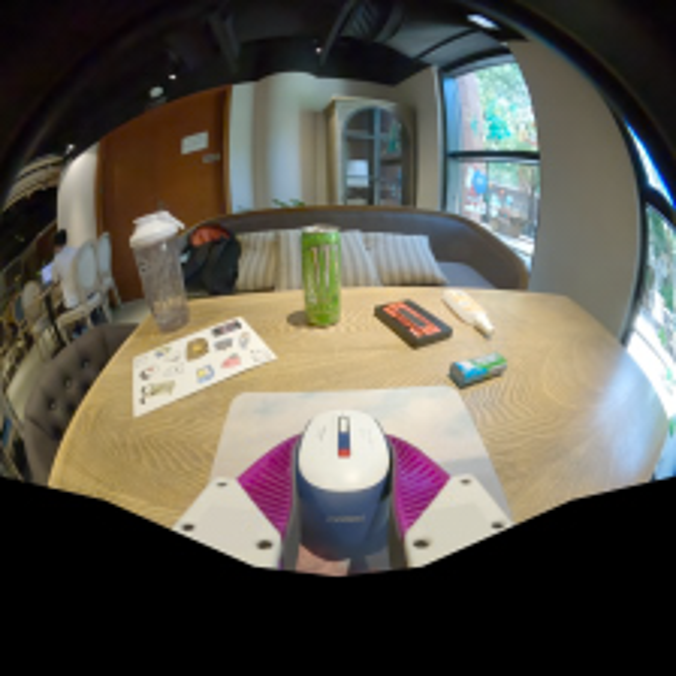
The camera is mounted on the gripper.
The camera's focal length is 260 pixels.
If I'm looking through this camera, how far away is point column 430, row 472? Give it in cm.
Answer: 10.2cm or so.
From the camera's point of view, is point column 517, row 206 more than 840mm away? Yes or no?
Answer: Yes
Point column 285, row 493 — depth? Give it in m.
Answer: Roughly 0.091m.
